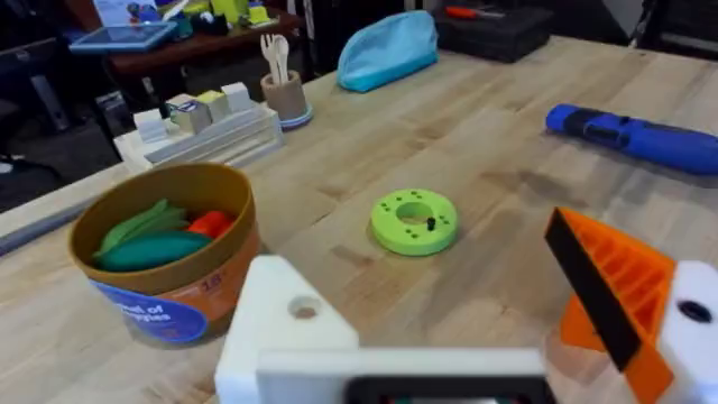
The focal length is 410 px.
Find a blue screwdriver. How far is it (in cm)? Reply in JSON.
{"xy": [634, 138], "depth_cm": 48.2}
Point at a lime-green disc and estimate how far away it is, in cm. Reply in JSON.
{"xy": [415, 220], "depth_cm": 43.5}
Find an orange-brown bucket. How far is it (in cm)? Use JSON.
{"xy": [169, 258], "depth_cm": 28.8}
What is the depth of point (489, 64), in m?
0.78
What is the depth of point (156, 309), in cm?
29.5
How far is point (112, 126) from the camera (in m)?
2.66
